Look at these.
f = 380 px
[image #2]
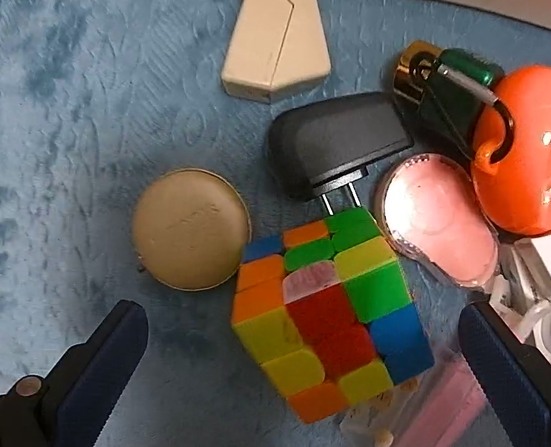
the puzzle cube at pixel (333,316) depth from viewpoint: 97 millimeters
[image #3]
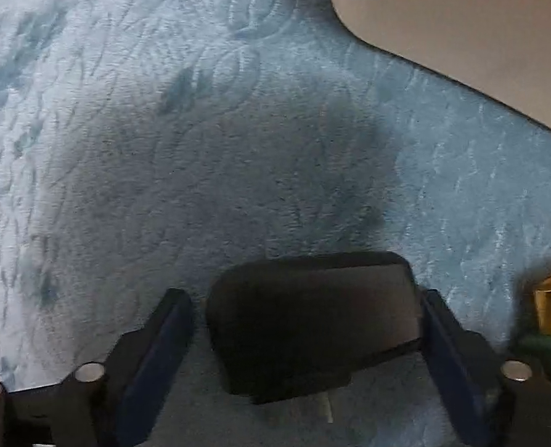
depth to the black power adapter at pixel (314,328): 95 millimeters
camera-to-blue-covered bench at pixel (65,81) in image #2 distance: 160 millimeters
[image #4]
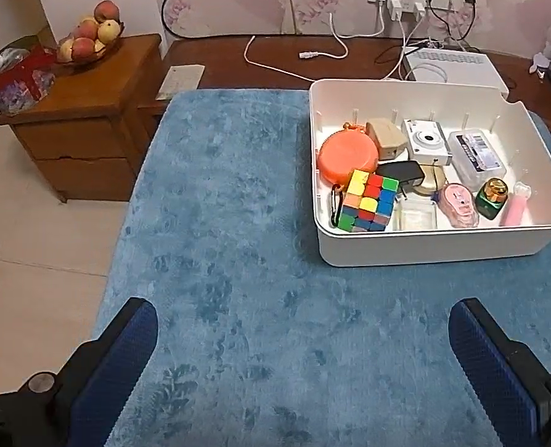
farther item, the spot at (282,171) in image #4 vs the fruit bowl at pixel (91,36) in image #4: The fruit bowl at pixel (91,36) in image #4
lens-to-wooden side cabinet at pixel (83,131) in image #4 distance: 988 millimeters
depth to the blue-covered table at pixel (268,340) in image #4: 378 millimeters
